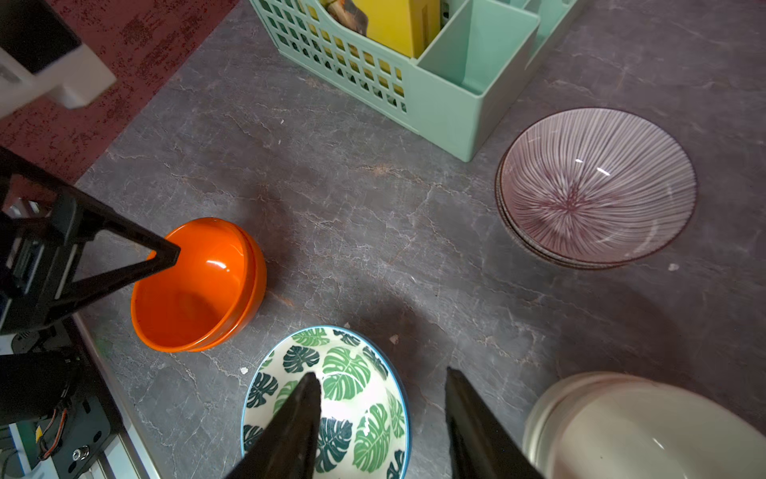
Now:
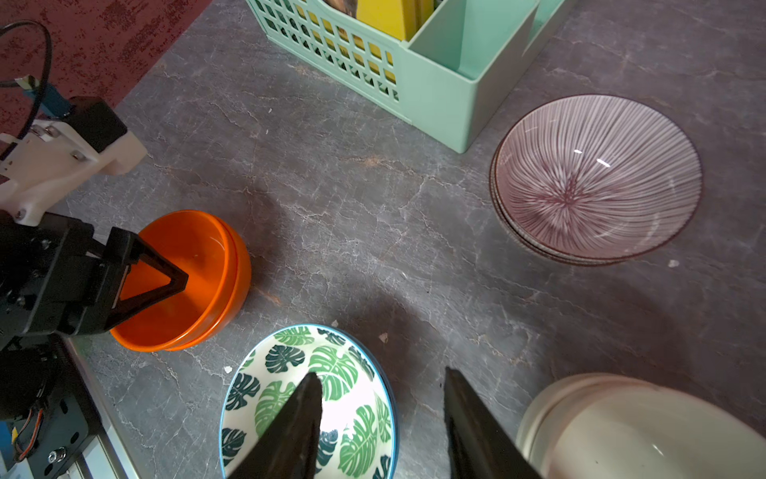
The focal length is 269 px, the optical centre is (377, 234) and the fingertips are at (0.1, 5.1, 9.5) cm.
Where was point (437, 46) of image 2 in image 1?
[443, 62]
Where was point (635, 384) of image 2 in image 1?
[635, 381]
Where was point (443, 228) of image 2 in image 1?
[450, 233]
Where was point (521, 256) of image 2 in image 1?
[526, 260]
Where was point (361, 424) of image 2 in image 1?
[374, 422]
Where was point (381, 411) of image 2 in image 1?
[394, 408]
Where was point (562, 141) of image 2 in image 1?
[564, 151]
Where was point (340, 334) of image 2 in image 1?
[355, 335]
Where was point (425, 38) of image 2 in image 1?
[433, 55]
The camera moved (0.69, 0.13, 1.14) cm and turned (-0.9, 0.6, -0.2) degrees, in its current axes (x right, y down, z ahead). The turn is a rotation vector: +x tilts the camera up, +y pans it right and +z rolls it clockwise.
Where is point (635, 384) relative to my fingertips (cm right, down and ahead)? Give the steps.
Same point in image 1: (635, 381)
Lens distortion: small
Corrected for the turn = (635, 381) rotated by (0.9, -0.6, 0.2) degrees = (627, 375)
Disparity in y = 375 - 384 = -9 px, too small to triangulate
Depth by eye ≈ 13.5 cm
Right of the camera ≈ 13.0 cm
Down from the camera ≈ 7.1 cm
Offset = (right, down, depth) - fingertips = (13.0, 7.1, 13.5) - (0.1, 5.1, 9.5) = (12.9, 2.0, 4.0) cm
If I closed now, would that point be between the fingertips? no
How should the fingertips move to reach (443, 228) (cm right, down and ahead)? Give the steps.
Same point in image 1: (450, 233)
Lens distortion: small
Corrected for the turn = (450, 233) rotated by (0.9, -0.6, 0.2) degrees = (447, 229)
Disparity in x = 447 - 443 = 4 px, too small to triangulate
Depth by eye ≈ 25.8 cm
Right of the camera = (x - centre x) × depth / focal length = (443 - 377) × 25.8 / 269 = 6.3 cm
Down from the camera = (y - centre y) × depth / focal length = (228 - 234) × 25.8 / 269 = -0.6 cm
Offset = (right, down, depth) - fingertips = (6.3, -0.6, 25.8) - (0.1, 5.1, 9.5) = (6.2, -5.7, 16.3) cm
If I closed now, would that point be between the fingertips? no
